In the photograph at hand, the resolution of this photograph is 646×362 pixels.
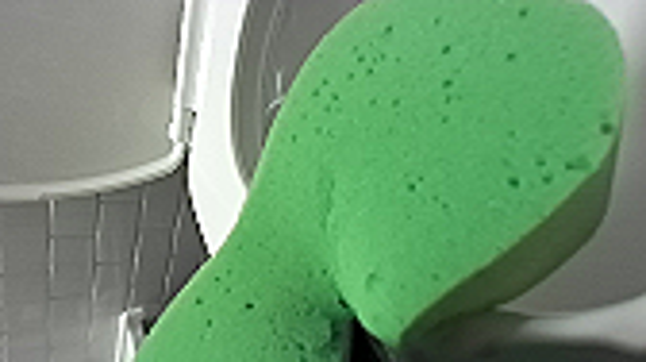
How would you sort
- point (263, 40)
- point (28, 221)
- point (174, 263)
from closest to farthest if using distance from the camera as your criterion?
point (263, 40)
point (28, 221)
point (174, 263)

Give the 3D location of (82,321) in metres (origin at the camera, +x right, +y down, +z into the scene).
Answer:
(-0.548, 0.326, 0.790)

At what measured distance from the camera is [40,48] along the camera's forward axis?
33.4 centimetres

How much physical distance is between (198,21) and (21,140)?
8.59 inches

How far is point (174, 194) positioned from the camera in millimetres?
758

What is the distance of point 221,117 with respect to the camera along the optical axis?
33.7cm

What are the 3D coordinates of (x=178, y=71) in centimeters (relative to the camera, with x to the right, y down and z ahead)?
(-14.4, -12.1, 35.9)

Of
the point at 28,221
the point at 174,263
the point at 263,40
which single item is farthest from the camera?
the point at 174,263

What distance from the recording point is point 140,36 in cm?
34.9

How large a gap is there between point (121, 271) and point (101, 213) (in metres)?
0.167

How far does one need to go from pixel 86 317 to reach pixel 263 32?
0.823 meters

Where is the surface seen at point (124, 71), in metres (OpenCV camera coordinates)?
(-0.200, -0.119, 0.354)

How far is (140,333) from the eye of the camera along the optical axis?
80.8cm

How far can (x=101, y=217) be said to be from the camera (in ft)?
2.283

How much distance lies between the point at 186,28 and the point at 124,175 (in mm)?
175

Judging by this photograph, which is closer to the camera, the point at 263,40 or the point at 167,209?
the point at 263,40

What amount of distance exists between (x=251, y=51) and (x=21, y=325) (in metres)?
0.812

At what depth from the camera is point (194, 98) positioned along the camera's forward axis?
36.6 centimetres

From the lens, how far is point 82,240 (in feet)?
2.284

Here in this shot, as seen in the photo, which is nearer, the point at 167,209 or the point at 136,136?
the point at 136,136

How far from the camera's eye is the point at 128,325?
2.670 ft

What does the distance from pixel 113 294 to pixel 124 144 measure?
0.588 meters
